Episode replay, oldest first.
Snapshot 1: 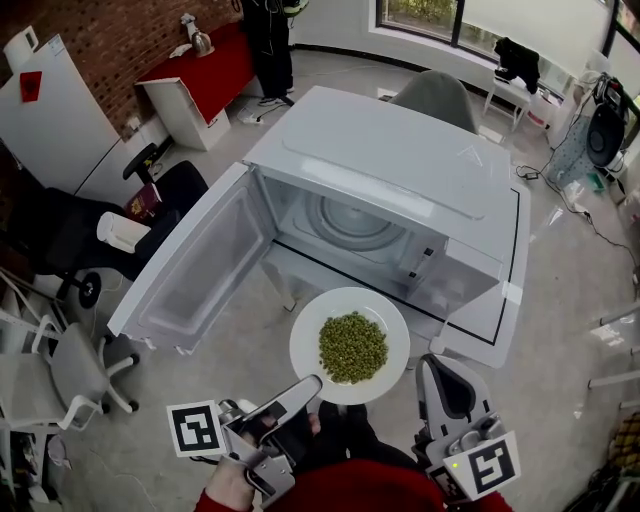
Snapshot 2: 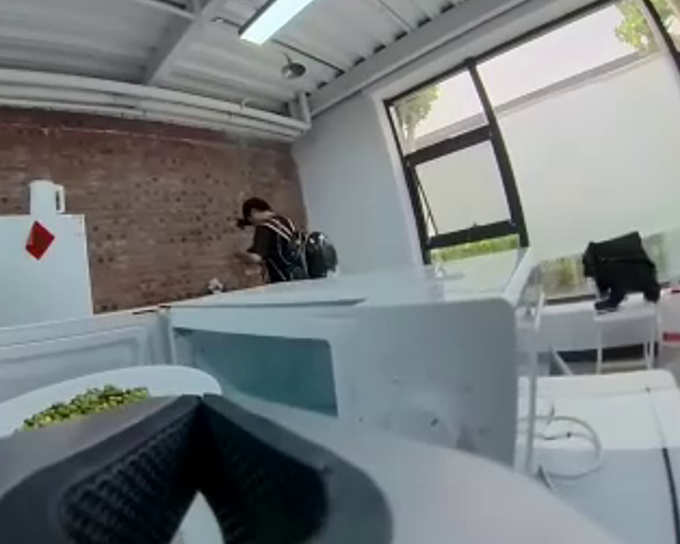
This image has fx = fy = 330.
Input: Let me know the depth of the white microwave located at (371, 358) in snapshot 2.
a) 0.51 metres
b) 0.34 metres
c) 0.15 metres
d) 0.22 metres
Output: d
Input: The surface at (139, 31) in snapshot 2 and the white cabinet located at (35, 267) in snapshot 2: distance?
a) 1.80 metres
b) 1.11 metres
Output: a
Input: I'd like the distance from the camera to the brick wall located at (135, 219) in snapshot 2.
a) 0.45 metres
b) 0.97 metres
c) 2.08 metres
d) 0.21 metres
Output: c
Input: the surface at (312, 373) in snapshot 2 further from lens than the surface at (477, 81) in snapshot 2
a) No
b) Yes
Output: a
